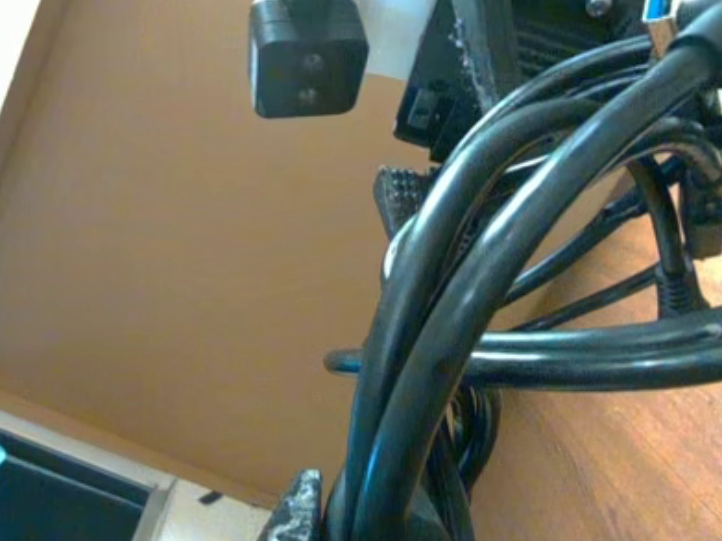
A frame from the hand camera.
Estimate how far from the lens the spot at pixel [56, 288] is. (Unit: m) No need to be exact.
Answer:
Looks like 0.86 m.
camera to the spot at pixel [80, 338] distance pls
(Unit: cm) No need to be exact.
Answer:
89 cm or so.
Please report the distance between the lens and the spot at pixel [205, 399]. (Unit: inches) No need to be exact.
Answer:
I'd say 37 in.
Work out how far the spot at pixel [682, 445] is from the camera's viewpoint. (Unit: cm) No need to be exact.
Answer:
Depth: 56 cm.
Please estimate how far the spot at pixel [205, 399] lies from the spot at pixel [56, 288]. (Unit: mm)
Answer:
Approximately 275 mm.
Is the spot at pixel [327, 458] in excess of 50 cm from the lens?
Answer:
yes
